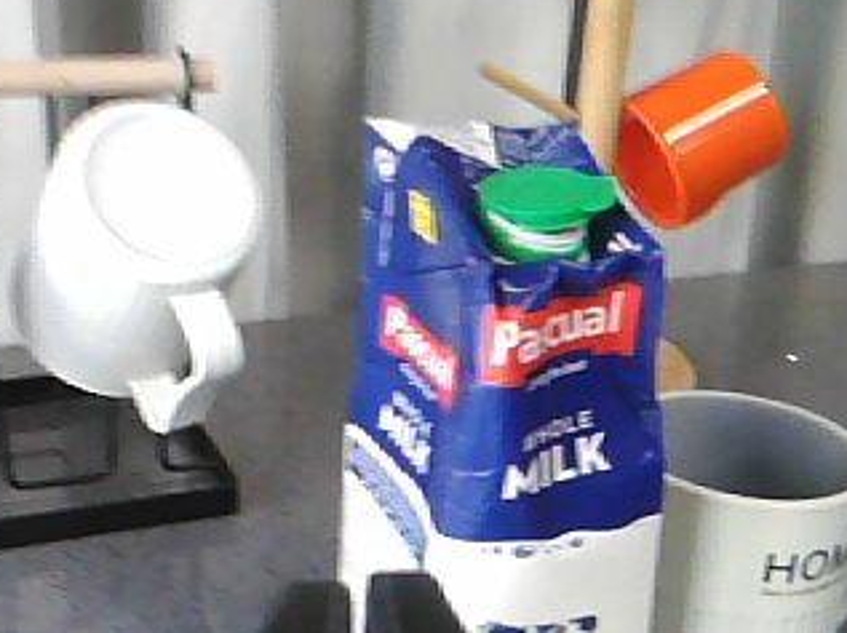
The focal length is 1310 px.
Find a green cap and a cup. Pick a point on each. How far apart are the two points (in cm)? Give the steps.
Green cap: pixel (538, 204), depth ≈ 32.1 cm
Cup: pixel (794, 583), depth ≈ 40.3 cm
Offset in the image plane ≈ 13.9 cm
Depth offset = 40.3 - 32.1 = 8.2 cm
Total distance = √(offset in the image plane² + depth offset²) = √(13.9² + 8.2²) = 16.1 cm
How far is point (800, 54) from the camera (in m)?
0.811
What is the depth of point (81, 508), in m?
0.519
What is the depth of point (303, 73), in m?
0.719
